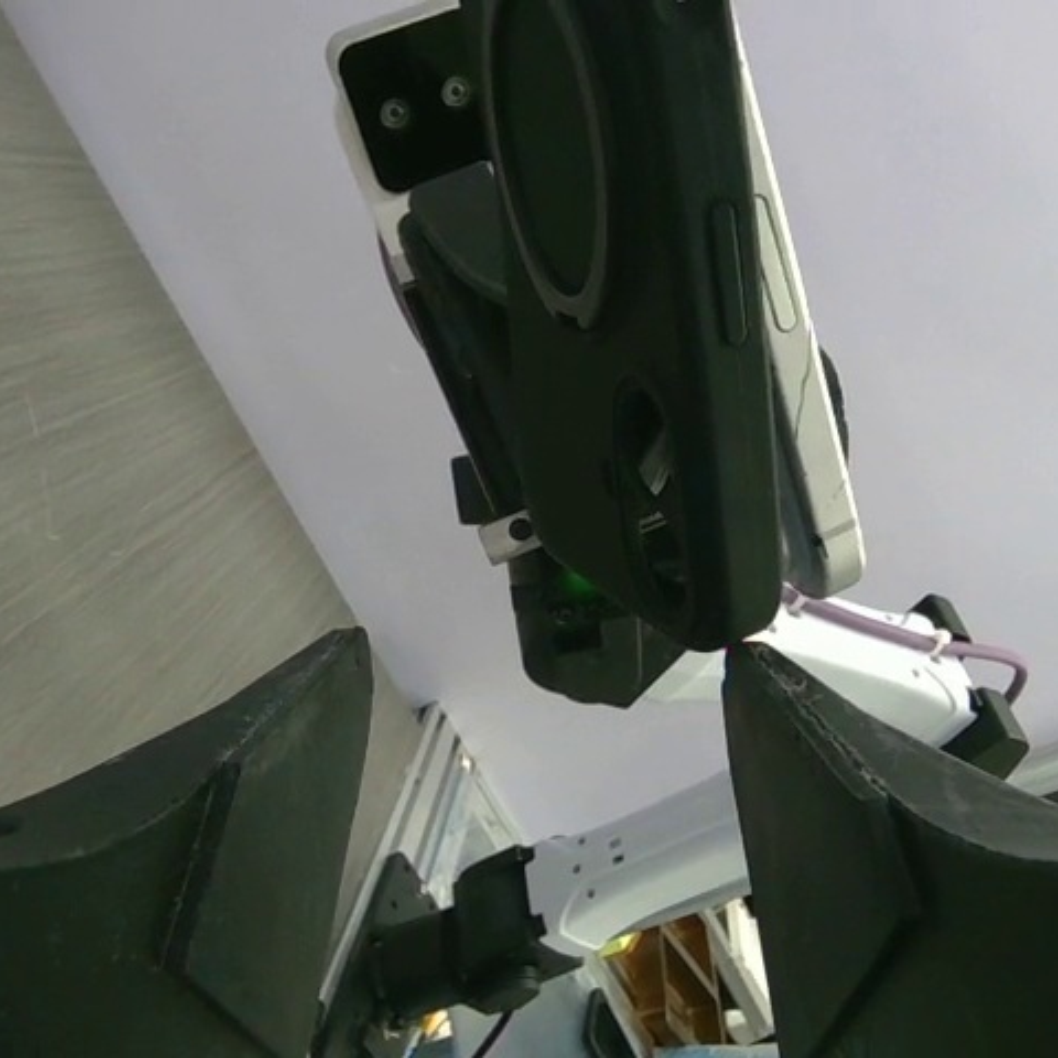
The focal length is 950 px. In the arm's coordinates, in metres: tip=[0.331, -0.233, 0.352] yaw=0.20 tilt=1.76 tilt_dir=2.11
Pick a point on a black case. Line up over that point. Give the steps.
Black case: pixel (616, 126)
Going straight down, the gripper lands at: (539, 648)
Offset right in the image: about -0.061 m (measured in the arm's xy plane; from this camera angle, the point appears right of the landing spot)
Offset up in the image: about 0.000 m
Image right, in the arm's axes = (cos(yaw), sin(yaw)) = (cos(0.20), sin(0.20)) = (0.980, 0.199)
Image up, in the arm's axes = (-sin(yaw), cos(yaw)) = (-0.199, 0.980)
Move = offset right * image right + offset up * image up = -0.061 * (0.980, 0.199) + 0.000 * (-0.199, 0.980) = (-0.060, -0.012) m
New position = tip + move = (0.331, -0.233) + (-0.060, -0.012) = (0.271, -0.245) m
Length of the move = sqrt((-0.060)^2 + (-0.012)^2) = 0.061 m
Lined up to begin with (within 0.02 m)? 0.061 >= 0.02, so no
